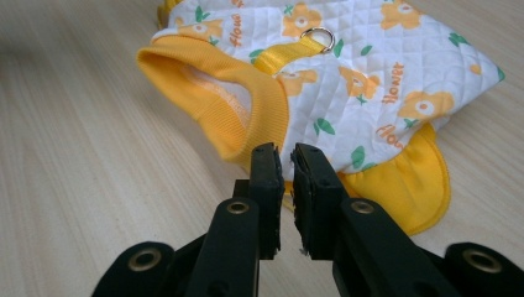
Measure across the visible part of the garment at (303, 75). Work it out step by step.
Physical span ≈ 22.3 cm
Opposite edges: (160, 18), (437, 129)
Apparent span = √((437 - 160)² + (129 - 18)²) = 298 px
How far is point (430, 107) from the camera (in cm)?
14.2
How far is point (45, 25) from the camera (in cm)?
24.7
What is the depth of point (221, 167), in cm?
17.4
